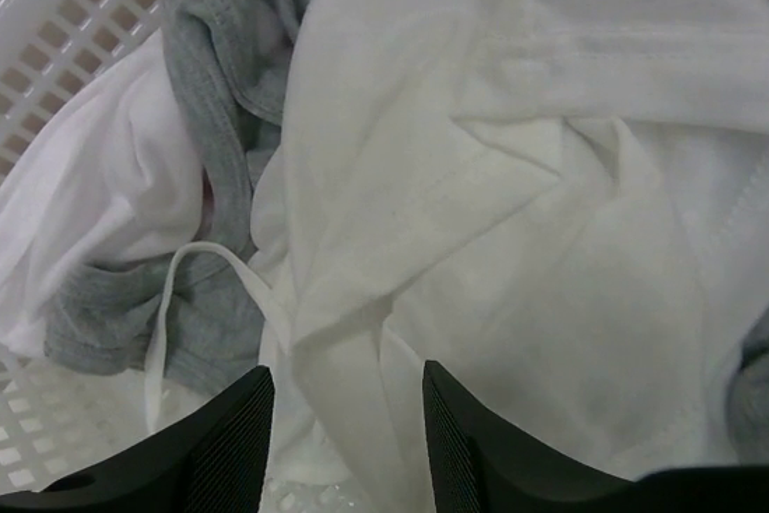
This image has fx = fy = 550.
How far apart sideways are the gripper tips and the basket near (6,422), and in what direction? Round it. Tell me briefly.

Looks like 5 inches to the left.

what's the forward distance to the basket from the fingertips along the gripper's axis
Round it. Tell me briefly.

Approx. 1 inch.

